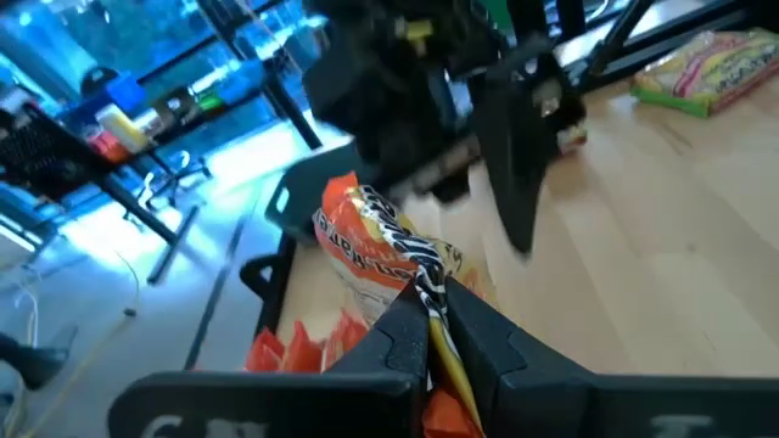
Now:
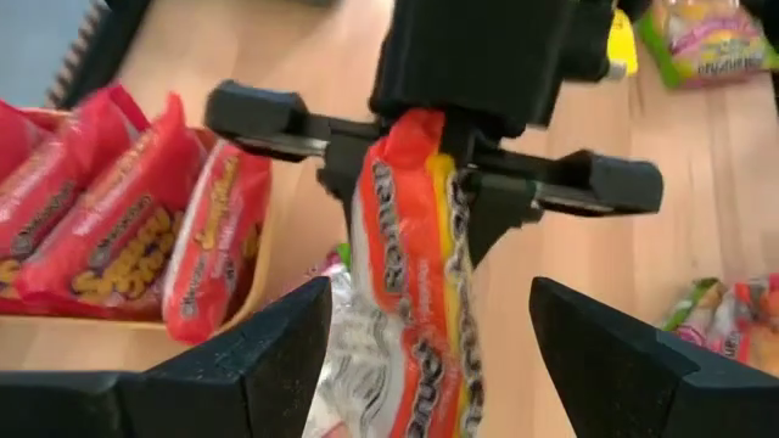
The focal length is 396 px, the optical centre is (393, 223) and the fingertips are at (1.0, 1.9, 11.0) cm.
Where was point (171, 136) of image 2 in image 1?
[300, 348]
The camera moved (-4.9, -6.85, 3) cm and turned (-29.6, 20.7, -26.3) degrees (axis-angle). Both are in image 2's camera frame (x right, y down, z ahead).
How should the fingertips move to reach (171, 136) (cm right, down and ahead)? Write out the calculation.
Same point in image 1: (300, 348)
Lens distortion: small
Corrected for the turn = (300, 348) rotated by (29.6, -20.7, 26.3) degrees = (122, 43)
Parallax in y = 43 - 136 = -93 px
Pixels from centre = 43 - 223 = -180 px
Depth = (focal length · move down - pixels from centre · move ahead) / parallax = (396 · (-6.85) - (-180) · 3) / (-93) = (-2712.6 - (-540)) / (-93) = -2172.6 / (-93) = 23.4 cm
Right of the camera = (x - centre x) · depth / focal length = (171 - 393) · 23.4 / 396 = -13.1 cm
Down from the camera = (y - centre y) · depth / focal length = (136 - 223) · 23.4 / 396 = -5.1 cm
Offset = (right, down, depth) - fingertips = (-13.1, -5.1, 23.4) - (1.0, 1.9, 11.0) = (-14.1, -7.0, 12.4) cm
Would the fingertips close on that exact spot? no
